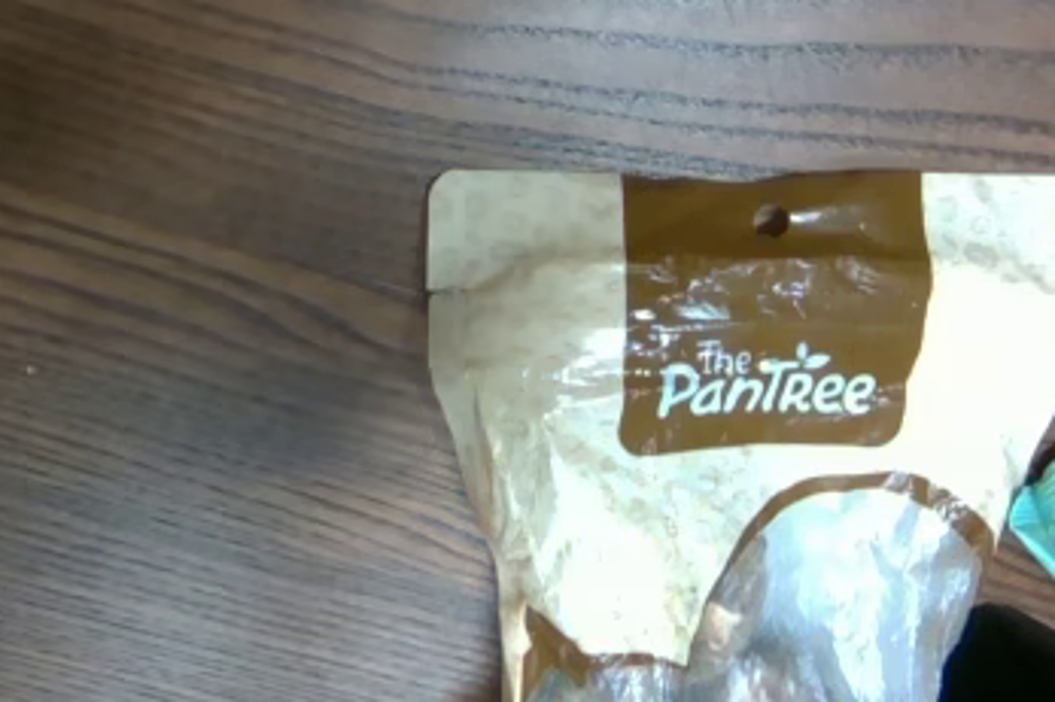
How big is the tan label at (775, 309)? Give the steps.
Real size ≈ 5.9 cm
Edge pixels: (771, 179), (779, 440)
Size in the image = √((779 − 771)² + (440 − 179)²) = 261 px
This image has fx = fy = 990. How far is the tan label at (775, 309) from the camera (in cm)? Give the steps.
Distance = focal length × real size / size in the image = 990 × 5.9 / 261 = 22.4 cm
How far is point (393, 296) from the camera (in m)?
0.233
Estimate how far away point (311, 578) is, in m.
0.253
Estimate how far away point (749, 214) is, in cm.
22.1
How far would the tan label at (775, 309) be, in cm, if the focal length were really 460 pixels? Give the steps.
Distance = focal length × real size / size in the image = 460 × 5.9 / 261 = 10.4 cm
